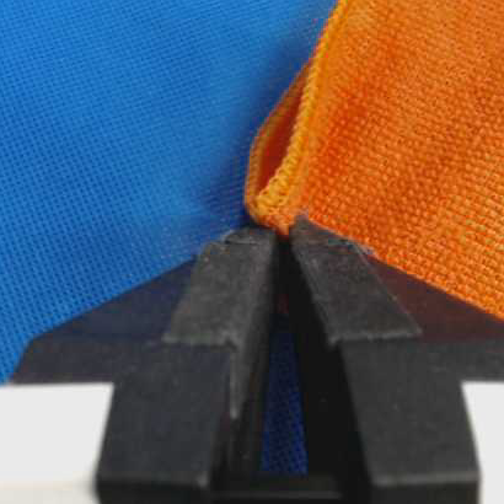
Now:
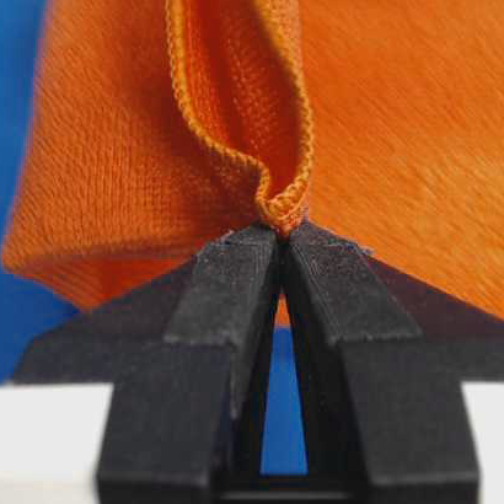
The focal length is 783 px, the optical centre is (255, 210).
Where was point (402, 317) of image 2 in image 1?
on the gripper
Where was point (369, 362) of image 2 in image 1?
on the gripper
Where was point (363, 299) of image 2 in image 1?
on the gripper
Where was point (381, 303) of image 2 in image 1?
on the gripper
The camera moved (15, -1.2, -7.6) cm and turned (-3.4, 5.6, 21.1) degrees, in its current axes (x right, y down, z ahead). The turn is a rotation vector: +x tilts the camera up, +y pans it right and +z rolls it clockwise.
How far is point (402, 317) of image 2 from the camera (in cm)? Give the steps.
Same point in image 1: it moves with the camera, so can't triangulate
Estimated depth ≈ 8.4 cm
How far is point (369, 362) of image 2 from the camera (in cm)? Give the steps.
Same point in image 1: it moves with the camera, so can't triangulate
Estimated depth ≈ 7.3 cm
